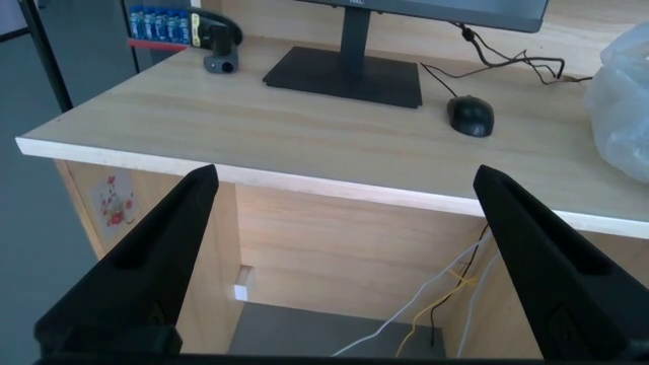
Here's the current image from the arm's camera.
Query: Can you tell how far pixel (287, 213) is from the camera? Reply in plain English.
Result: Estimated at 34.2 inches.
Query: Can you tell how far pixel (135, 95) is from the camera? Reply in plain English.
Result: Estimated at 15.3 inches.
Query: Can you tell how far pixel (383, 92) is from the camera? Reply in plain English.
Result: Estimated at 17.3 inches.
